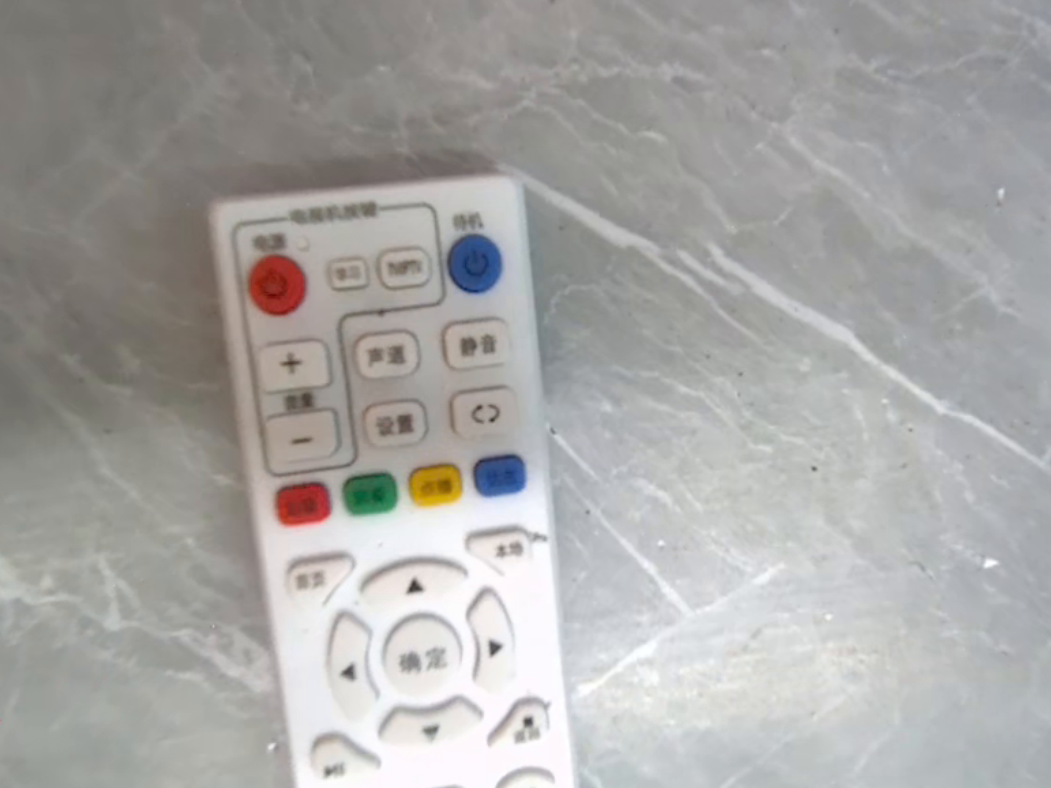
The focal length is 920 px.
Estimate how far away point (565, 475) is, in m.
0.173
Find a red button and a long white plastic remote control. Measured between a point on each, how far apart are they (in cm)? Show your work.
Red button: at (280, 276), depth ≈ 14.0 cm
Long white plastic remote control: at (379, 310), depth ≈ 14.6 cm
Difference in the image plane ≈ 1.5 cm
Depth difference = 14.6 − 14.0 = 0.6 cm
Total distance = √(difference in the image plane² + depth difference²) = √(1.5² + 0.6²) = 1.6 cm
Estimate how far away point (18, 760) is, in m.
0.164
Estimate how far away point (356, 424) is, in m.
0.148
